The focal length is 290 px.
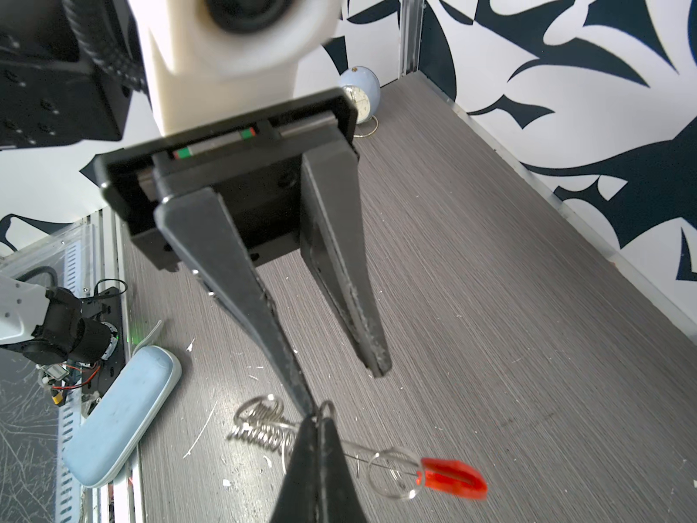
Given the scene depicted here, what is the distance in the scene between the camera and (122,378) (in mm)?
399

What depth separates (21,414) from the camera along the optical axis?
429mm

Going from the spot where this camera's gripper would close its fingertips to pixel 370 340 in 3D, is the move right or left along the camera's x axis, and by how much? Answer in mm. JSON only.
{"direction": "right", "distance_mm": 17}

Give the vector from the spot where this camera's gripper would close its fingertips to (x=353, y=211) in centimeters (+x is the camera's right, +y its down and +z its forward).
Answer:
(1.1, -7.0, 2.0)

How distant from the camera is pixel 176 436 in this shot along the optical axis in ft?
1.303

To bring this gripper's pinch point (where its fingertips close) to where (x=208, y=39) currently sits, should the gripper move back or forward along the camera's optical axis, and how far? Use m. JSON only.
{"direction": "back", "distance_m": 0.038}

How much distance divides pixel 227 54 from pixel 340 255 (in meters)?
0.067

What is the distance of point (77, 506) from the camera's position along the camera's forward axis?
0.368 m

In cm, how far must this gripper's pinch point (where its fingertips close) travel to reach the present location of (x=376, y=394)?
32.5

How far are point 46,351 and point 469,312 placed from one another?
0.581m

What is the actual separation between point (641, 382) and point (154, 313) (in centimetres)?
69.2

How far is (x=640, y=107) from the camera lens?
1.231 feet

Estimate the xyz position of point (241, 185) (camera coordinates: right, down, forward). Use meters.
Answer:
(-0.040, -0.026, 0.106)

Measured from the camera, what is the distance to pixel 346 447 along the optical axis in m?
0.370

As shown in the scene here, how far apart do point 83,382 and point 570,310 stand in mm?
723

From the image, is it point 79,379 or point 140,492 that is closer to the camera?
point 140,492

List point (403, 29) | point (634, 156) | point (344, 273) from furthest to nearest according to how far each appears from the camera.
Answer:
point (403, 29), point (634, 156), point (344, 273)

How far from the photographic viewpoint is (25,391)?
44.5cm

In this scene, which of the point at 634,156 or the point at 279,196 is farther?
the point at 634,156

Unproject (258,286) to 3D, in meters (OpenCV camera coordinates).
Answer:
(-0.030, 0.008, 0.094)

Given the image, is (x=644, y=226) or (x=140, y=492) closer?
(x=140, y=492)

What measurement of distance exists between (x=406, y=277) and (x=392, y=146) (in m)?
0.261

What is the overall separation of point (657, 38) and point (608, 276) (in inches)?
10.01

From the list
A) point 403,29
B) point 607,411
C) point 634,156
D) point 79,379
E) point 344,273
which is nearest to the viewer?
point 344,273

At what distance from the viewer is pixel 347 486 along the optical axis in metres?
0.063

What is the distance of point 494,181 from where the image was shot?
51.7 centimetres

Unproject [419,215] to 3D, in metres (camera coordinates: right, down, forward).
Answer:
(0.116, -0.072, 0.507)
